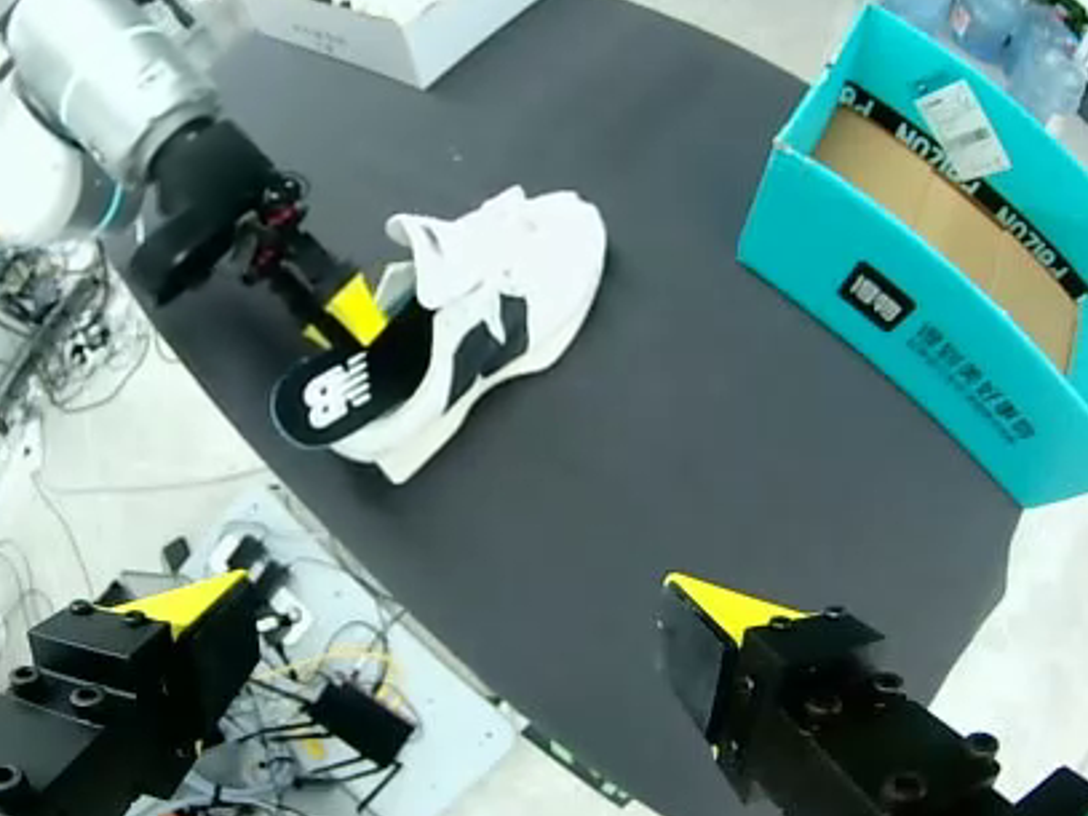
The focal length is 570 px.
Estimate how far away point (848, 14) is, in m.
1.50
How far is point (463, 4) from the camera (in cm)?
54.9
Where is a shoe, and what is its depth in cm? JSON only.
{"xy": [506, 276], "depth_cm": 41.3}
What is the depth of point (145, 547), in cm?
134.1
